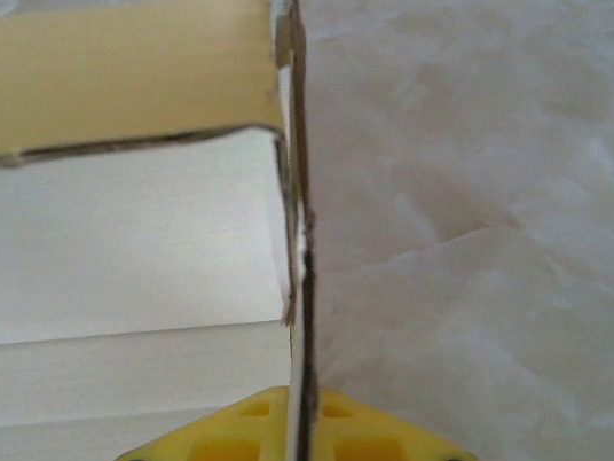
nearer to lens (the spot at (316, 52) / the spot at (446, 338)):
The spot at (446, 338).
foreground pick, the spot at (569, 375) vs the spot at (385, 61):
The spot at (569, 375).
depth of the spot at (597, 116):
202 mm.
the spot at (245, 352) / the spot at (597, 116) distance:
180 mm.
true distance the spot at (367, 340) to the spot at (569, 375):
71 mm.
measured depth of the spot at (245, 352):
163 mm.
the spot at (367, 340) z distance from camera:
165 mm.
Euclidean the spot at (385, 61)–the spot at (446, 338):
129 mm.
